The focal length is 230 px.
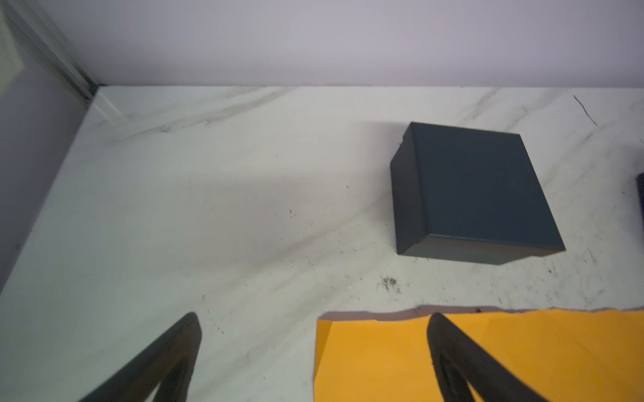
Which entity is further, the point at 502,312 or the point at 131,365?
the point at 502,312

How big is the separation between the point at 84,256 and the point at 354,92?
42.0 centimetres

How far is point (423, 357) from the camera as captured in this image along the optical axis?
225mm

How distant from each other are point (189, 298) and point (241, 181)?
0.14 m

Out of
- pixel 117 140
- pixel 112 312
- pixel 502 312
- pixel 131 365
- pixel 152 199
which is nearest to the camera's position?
pixel 131 365

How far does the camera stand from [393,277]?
0.852ft

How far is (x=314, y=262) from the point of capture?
0.26 metres

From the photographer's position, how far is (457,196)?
22.2 centimetres

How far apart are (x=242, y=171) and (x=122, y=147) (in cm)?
17.1

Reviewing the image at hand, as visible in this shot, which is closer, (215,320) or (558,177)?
(215,320)

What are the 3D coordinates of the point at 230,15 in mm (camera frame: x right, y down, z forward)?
(-120, -239, 317)

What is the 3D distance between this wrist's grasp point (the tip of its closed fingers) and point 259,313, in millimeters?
165

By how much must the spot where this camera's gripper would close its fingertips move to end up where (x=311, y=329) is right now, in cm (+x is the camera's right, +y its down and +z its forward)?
(-0.5, 7.4, 13.8)

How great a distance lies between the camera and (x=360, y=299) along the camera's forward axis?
247 millimetres

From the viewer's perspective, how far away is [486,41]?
370mm

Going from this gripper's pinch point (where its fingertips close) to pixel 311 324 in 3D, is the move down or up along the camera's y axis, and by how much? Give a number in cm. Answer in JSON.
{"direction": "down", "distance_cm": 7.1}

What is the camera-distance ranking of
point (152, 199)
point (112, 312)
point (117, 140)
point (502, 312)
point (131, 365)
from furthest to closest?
point (117, 140) > point (152, 199) > point (502, 312) > point (112, 312) > point (131, 365)

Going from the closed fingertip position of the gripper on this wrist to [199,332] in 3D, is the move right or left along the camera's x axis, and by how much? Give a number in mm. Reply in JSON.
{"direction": "left", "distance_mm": 48}

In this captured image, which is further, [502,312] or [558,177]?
[558,177]

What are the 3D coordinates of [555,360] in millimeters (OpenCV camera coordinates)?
(246, 156, 232)

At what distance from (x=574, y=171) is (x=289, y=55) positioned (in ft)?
1.55

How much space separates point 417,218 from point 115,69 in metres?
0.50

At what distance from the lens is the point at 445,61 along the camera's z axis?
39.3cm

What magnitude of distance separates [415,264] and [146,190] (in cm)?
34.4

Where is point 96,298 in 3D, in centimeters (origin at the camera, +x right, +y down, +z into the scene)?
(-22.7, 9.7, 23.4)

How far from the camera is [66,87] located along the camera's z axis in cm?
33.7

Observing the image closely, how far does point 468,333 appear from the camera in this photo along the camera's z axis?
23.8 cm
